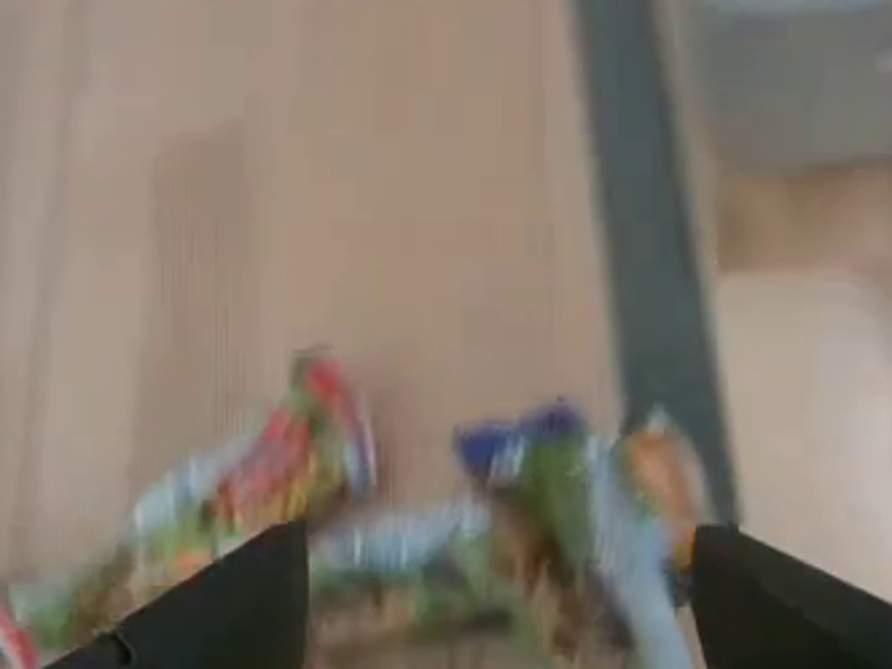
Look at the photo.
<question>How far would my fingertips travel in a straight line to get to the bars at 595,662?
A) 0.156 m B) 0.110 m</question>
<answer>B)</answer>
